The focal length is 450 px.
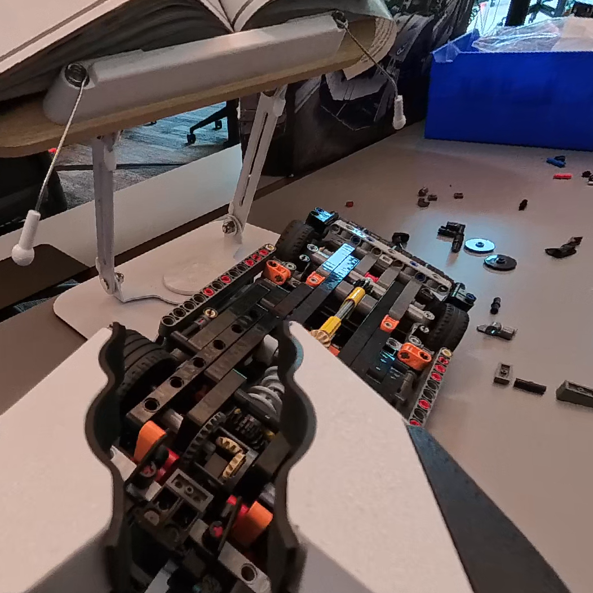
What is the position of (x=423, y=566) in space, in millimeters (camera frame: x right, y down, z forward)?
(18, 40, 65)

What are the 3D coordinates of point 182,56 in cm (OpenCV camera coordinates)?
(-6.4, -12.3, 25.8)

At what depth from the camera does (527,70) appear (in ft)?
2.155

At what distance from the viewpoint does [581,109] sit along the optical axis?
0.656 m

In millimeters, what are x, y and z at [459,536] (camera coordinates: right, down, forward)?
(24, 38, 71)

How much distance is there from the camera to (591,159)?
652 millimetres

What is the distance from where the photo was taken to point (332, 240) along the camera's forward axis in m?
0.319

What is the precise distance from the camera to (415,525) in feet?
0.235

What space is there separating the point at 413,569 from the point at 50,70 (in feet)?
0.818

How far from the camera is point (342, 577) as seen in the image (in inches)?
2.40

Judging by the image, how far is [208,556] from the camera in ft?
0.436

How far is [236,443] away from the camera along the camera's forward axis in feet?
0.550

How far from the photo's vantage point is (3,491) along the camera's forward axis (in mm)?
64
